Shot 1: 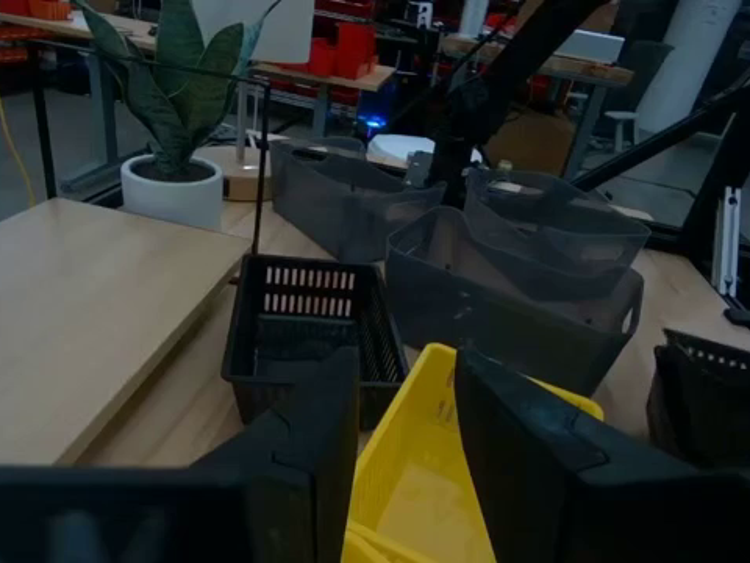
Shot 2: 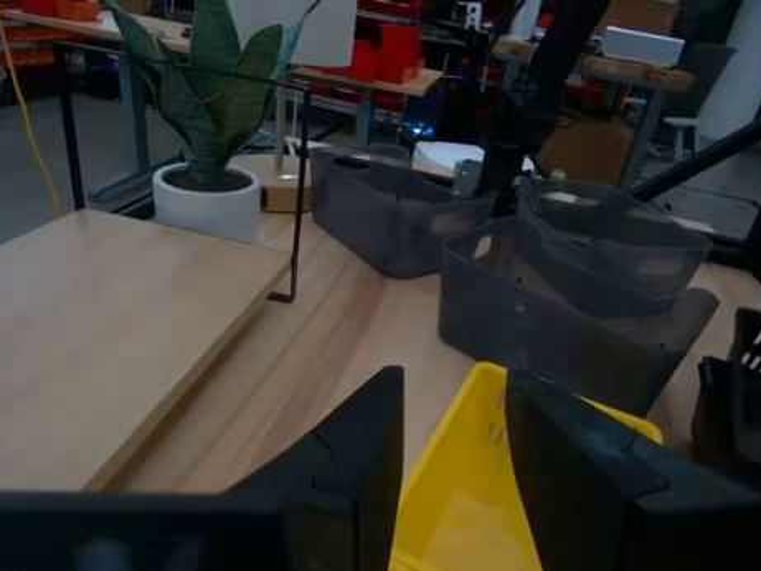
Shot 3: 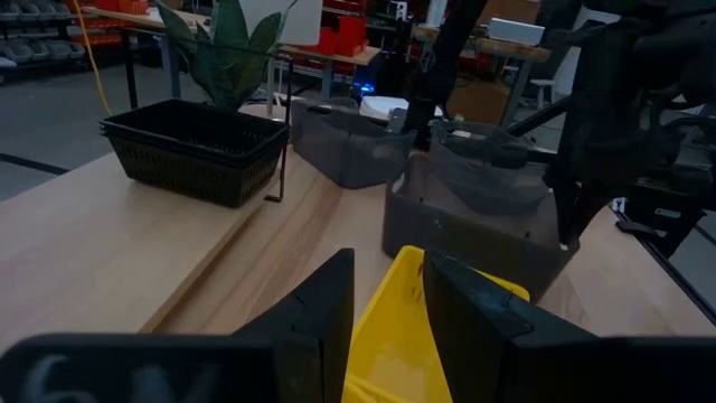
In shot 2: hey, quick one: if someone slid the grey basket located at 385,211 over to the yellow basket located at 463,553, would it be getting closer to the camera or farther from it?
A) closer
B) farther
A)
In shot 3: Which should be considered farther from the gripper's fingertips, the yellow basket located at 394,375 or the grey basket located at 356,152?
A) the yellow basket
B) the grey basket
B)
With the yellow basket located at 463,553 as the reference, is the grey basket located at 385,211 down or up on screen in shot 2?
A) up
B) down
A)
